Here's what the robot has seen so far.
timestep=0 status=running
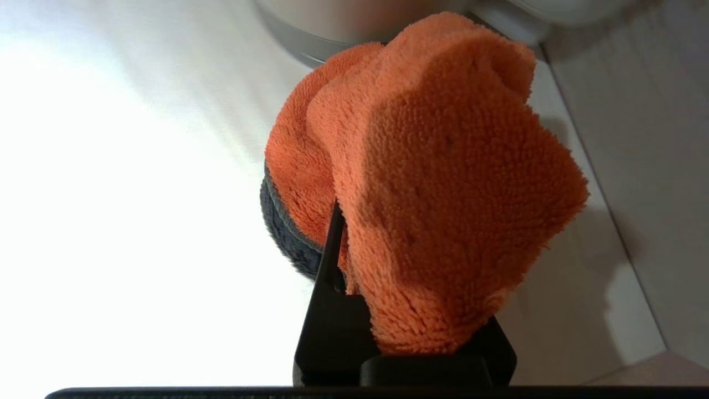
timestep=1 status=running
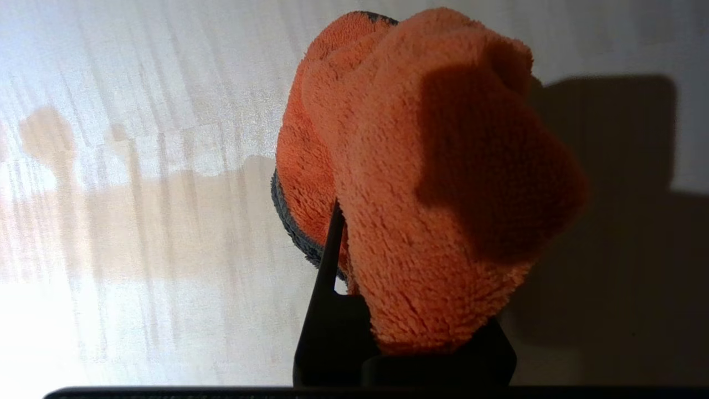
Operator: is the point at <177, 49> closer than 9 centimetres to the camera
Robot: No
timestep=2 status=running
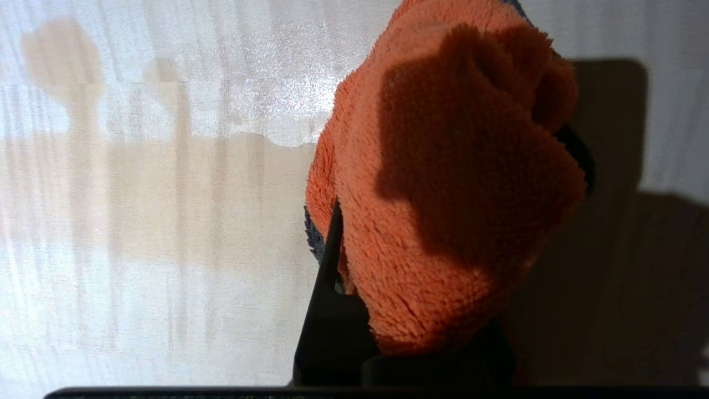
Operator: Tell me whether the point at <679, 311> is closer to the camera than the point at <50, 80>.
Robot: Yes
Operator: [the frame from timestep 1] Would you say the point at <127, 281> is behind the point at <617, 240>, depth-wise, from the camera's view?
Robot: Yes
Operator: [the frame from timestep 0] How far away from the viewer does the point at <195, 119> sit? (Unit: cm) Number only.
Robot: 22.2
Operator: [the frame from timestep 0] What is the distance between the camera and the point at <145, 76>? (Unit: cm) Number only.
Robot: 22.2
